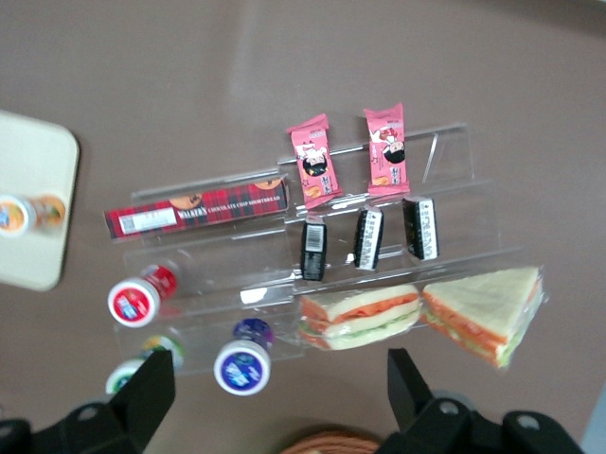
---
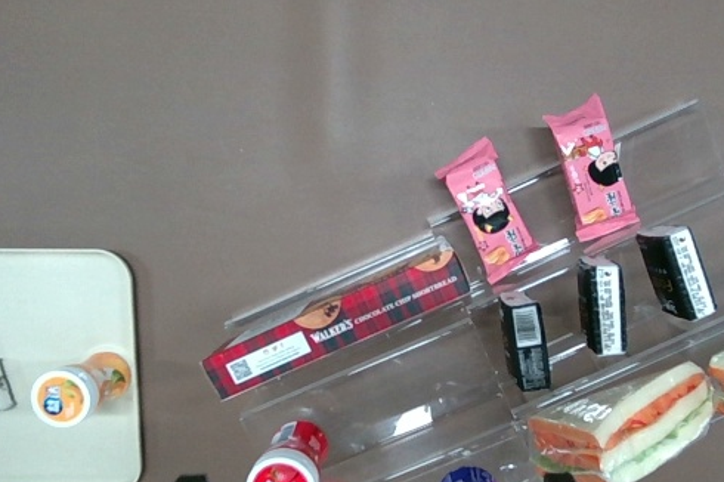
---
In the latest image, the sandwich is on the right.
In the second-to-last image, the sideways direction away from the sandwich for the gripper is left.
